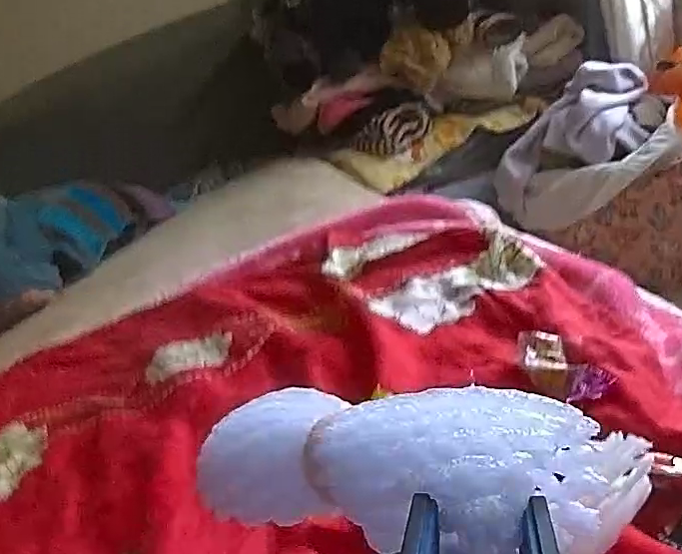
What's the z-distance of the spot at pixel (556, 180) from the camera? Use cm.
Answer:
137 centimetres
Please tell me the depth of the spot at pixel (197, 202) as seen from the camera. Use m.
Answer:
1.74 metres
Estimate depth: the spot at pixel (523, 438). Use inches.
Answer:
5 inches
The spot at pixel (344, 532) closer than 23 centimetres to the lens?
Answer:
No
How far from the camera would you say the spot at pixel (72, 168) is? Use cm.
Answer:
204 centimetres
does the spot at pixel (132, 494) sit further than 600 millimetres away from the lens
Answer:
No
